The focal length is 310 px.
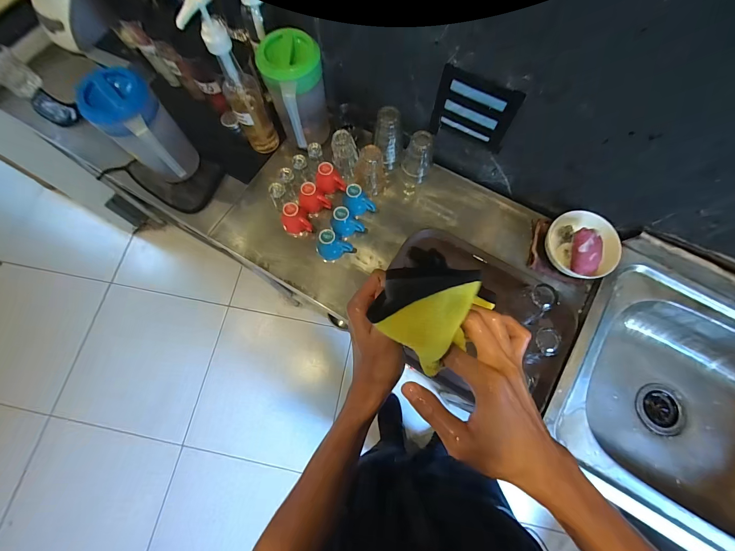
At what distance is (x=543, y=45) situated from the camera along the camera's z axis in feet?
1.539

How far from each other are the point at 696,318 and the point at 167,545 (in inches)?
72.38

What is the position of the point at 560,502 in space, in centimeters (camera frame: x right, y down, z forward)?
(14.1, 16.6, 22.7)

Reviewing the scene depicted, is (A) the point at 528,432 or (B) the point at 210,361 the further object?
(B) the point at 210,361

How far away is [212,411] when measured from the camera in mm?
1360

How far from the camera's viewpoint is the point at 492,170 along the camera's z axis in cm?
72.3

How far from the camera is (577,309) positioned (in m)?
0.681

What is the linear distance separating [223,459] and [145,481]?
1.010 ft

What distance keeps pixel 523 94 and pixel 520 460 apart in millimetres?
567

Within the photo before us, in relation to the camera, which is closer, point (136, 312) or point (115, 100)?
point (115, 100)

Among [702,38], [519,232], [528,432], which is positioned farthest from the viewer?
[519,232]

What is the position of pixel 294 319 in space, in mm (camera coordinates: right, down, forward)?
(-345, 207, 1465)

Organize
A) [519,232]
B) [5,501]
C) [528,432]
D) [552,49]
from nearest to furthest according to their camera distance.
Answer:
[528,432] < [552,49] < [519,232] < [5,501]

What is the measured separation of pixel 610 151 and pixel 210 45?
73.2 centimetres

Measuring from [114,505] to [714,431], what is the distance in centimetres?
196.9

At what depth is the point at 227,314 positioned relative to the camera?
4.811 feet

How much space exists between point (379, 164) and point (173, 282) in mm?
1539

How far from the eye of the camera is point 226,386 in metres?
1.400

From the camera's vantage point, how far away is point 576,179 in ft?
2.064

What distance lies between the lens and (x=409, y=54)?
589 mm

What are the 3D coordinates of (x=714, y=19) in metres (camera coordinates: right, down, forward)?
(0.398, -0.295, 0.357)

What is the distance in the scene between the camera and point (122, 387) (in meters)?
1.301

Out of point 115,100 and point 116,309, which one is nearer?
point 115,100
